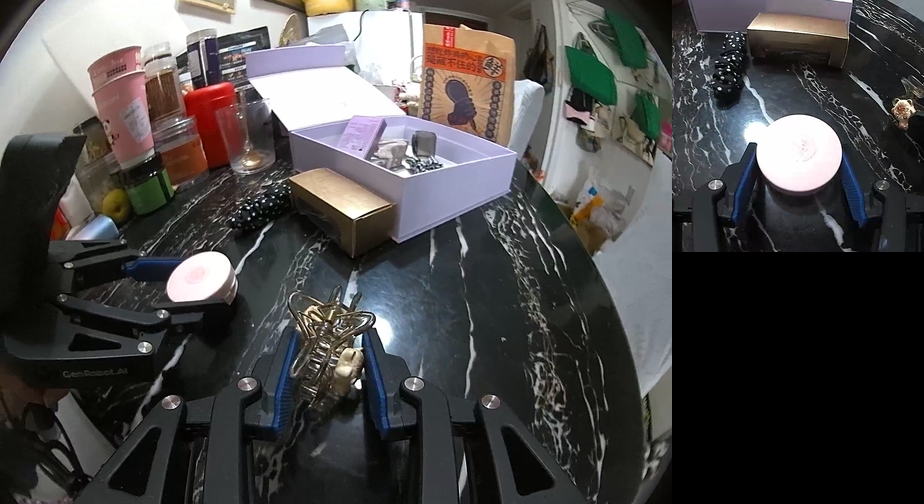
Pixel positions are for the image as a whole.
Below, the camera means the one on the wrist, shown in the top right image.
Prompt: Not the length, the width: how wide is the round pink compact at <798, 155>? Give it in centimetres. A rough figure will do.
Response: 5 centimetres.

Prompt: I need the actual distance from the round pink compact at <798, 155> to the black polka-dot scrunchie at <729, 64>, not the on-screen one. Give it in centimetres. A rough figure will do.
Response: 11 centimetres.

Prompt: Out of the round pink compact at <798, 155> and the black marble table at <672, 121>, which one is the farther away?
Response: The black marble table.

